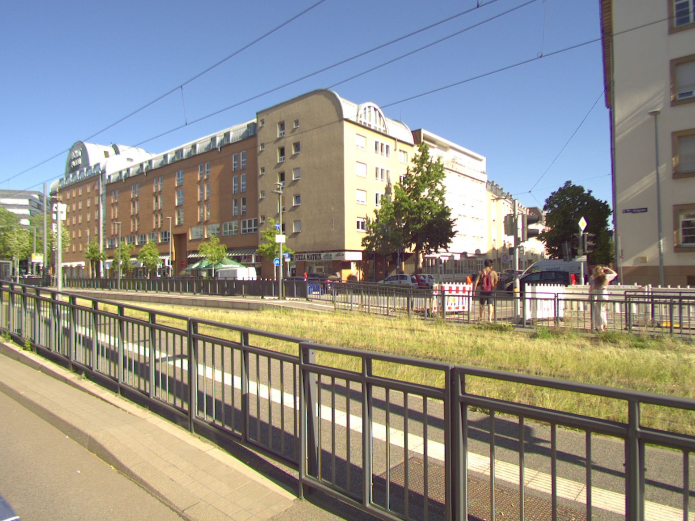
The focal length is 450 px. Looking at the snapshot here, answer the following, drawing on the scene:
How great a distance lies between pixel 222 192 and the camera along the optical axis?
56500mm

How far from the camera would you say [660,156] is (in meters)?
20.5

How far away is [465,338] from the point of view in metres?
9.85

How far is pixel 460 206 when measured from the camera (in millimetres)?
64943

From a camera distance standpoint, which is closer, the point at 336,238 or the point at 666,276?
the point at 666,276

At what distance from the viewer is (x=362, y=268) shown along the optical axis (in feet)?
155

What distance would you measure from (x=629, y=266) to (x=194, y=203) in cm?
5283

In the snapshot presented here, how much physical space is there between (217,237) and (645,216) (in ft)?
156

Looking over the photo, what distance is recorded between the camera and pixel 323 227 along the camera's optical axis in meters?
44.4

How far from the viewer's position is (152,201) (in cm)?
6833

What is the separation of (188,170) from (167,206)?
7.34 m

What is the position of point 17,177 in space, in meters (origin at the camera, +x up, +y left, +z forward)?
(3.97, 16.29, 21.24)

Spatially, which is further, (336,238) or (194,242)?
(194,242)

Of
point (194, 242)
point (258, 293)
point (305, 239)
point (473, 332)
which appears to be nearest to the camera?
point (473, 332)

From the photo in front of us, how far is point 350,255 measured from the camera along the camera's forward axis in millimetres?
43550

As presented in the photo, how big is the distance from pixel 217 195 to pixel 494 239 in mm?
43970

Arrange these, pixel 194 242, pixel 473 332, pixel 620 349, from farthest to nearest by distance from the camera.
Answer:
pixel 194 242 > pixel 473 332 > pixel 620 349

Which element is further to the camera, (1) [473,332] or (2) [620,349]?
(1) [473,332]

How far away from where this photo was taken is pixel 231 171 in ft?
182

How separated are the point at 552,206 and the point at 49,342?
57.3 metres

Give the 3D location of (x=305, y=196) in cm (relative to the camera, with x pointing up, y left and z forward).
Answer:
(649, 448, 4616)

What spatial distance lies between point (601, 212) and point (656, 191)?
35923 mm

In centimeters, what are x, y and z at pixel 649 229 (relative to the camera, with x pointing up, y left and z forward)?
(134, -1360, 2080)
